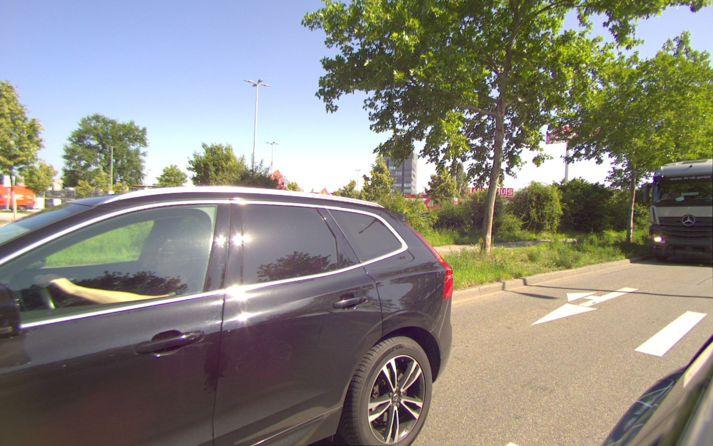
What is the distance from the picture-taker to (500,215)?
87.4 ft

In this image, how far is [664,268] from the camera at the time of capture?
12.0 metres

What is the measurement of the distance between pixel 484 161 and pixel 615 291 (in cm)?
676

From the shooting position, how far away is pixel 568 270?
10.2 meters

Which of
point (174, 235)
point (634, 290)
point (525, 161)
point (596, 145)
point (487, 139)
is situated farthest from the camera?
point (596, 145)

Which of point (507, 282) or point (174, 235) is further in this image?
point (507, 282)

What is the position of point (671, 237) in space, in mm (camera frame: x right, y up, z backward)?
(11985, -672, -13817)

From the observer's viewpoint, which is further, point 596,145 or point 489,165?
point 596,145

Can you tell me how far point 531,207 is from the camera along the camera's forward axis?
90.7ft

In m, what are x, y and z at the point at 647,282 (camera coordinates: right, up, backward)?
(7.26, -1.50, -9.05)

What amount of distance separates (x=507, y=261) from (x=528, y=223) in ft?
64.6

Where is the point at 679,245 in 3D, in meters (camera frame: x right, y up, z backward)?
(12.24, -0.95, -13.77)

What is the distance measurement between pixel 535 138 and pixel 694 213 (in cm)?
731

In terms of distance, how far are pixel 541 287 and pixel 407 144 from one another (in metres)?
5.97

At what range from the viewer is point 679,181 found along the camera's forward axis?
15162 millimetres

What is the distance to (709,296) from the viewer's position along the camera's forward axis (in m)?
7.38

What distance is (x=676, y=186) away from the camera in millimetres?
14649

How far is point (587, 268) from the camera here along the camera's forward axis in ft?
36.0

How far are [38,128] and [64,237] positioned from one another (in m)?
19.1

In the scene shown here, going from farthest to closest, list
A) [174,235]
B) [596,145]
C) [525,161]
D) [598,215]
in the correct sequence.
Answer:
[598,215] → [596,145] → [525,161] → [174,235]

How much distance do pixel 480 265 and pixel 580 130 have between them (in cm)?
1520

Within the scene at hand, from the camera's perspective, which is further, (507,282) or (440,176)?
(440,176)

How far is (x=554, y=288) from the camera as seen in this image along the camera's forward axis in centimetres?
811
